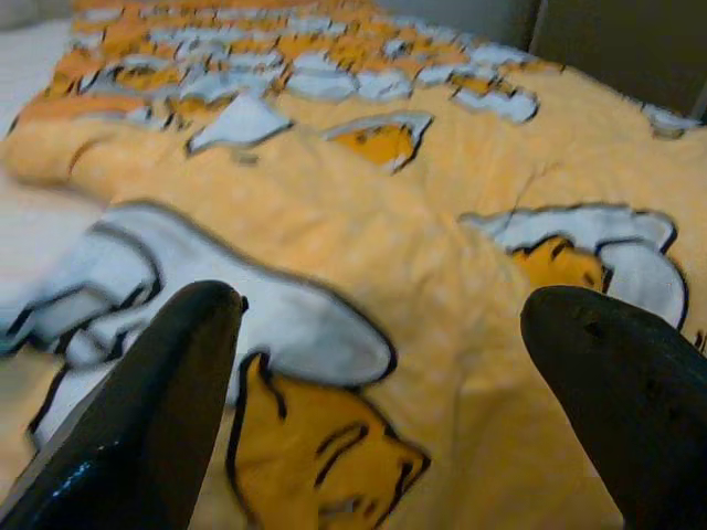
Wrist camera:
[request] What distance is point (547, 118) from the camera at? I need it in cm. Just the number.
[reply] 53.9
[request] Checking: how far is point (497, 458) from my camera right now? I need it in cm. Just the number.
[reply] 32.0
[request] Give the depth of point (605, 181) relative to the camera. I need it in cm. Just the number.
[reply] 43.3
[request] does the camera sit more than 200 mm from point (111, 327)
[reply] Yes
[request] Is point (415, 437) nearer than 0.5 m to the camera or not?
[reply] Yes
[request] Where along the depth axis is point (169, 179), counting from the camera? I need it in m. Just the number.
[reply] 0.346
